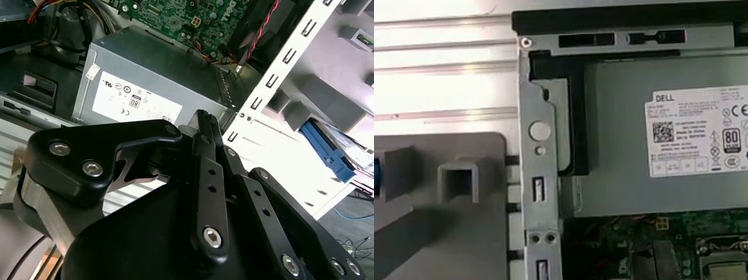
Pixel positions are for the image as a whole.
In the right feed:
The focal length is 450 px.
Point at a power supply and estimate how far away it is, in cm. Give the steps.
Position in the image: (705, 133)
Endpoints: (685, 43), (695, 209)
Span in pixels = sqrt((695 - 685)^2 + (209 - 43)^2) = 166 px
Real span: about 8.2 cm
Distance = focal length * real span / span in pixels = 450 * 8.2 / 166 = 22.2 cm
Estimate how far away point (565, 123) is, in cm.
20.9
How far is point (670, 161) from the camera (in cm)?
22.2
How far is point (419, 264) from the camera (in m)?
0.36
